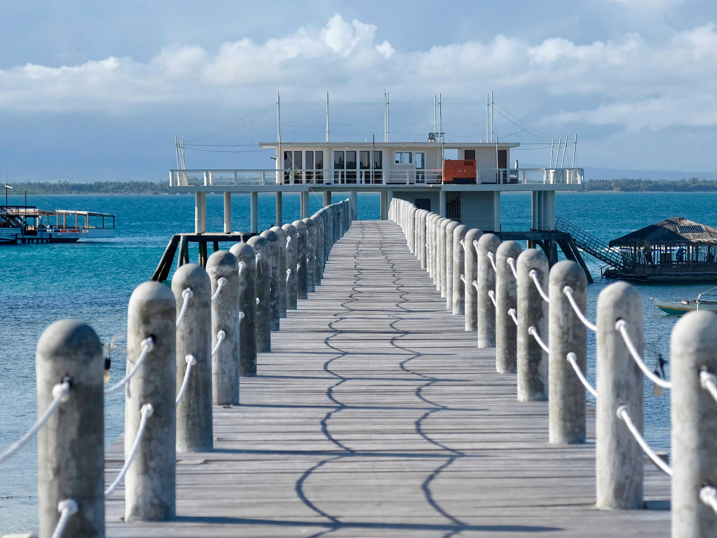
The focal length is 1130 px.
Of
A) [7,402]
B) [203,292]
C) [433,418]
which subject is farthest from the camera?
[7,402]

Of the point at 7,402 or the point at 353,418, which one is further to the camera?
the point at 7,402

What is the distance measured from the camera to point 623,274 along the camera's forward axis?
69.9 meters

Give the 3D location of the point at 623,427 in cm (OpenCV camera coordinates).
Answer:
(132, 79, 557)

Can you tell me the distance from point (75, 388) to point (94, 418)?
14 centimetres

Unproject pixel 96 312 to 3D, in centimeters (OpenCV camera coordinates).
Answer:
(-1265, 207, 5611)

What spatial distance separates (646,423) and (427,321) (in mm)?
16470

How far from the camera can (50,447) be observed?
13.8 feet

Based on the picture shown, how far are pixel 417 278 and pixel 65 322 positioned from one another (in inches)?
663

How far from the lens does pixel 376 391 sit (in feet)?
31.1

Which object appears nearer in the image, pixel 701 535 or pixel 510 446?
pixel 701 535

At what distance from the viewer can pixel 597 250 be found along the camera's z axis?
7180 centimetres

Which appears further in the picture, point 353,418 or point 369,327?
point 369,327

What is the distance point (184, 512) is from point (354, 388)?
150 inches

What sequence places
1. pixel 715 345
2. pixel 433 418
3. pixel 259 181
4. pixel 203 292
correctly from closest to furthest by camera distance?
1. pixel 715 345
2. pixel 203 292
3. pixel 433 418
4. pixel 259 181

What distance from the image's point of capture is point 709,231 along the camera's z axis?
228 feet

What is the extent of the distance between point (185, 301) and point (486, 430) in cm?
232

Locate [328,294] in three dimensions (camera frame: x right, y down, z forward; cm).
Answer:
(-48, 41, 1837)

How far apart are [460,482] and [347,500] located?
0.70 metres

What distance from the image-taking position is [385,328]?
13.7m

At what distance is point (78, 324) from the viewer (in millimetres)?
4217

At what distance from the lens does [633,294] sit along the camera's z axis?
5365mm

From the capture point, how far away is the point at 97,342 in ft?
14.0
